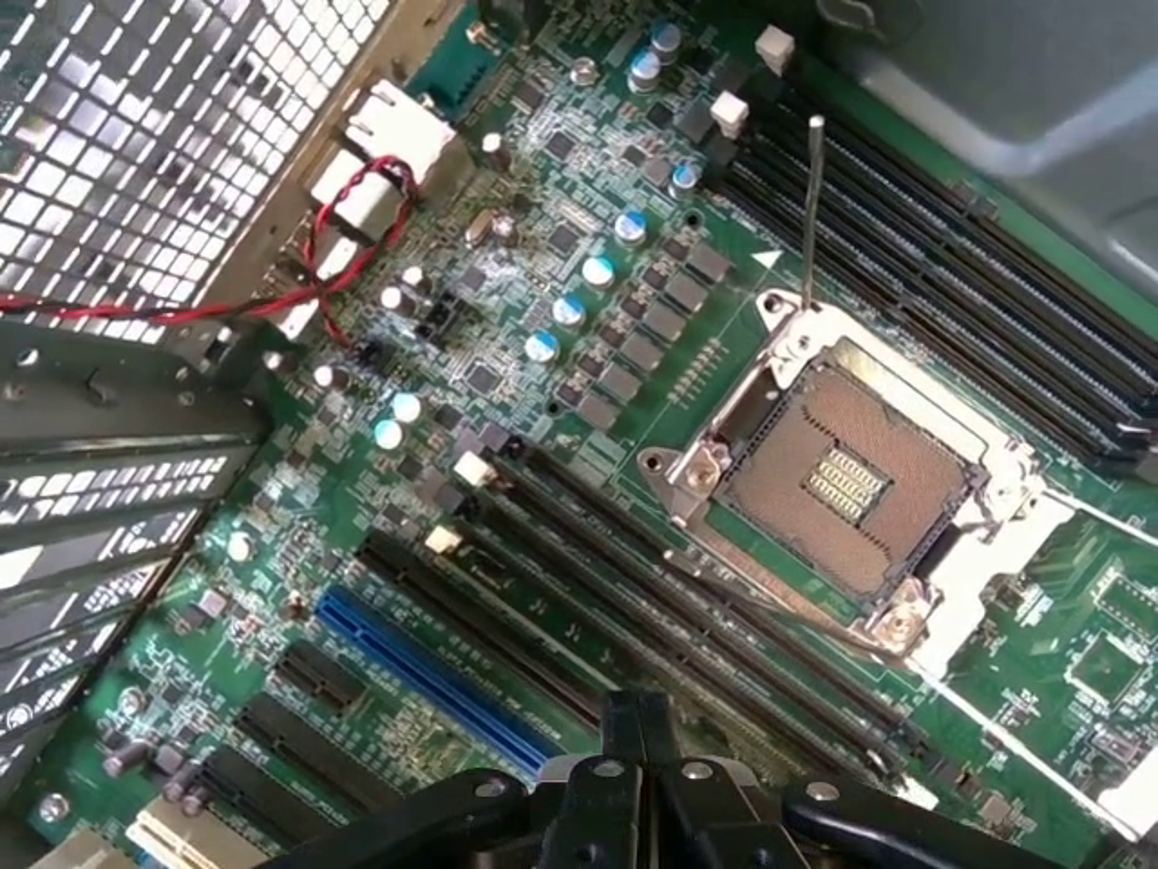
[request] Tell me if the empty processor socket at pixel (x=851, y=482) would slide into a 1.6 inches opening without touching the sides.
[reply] Nope.
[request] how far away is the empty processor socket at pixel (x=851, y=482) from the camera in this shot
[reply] Approx. 204 millimeters.
